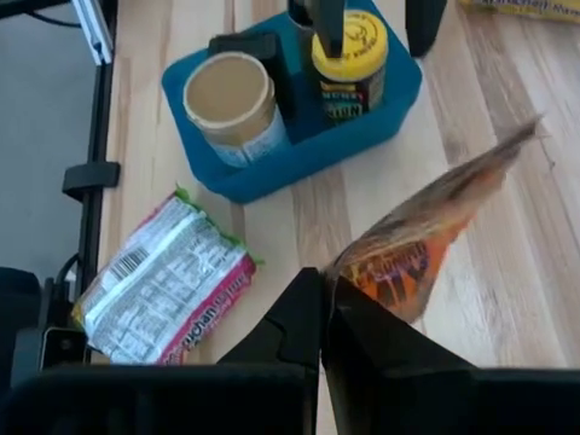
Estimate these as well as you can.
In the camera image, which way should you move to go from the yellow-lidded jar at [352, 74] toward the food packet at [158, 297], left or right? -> Left.
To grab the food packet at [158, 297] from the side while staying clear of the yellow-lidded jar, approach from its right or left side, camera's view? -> Left.
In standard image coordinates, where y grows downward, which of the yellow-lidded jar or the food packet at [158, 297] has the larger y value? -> The food packet.
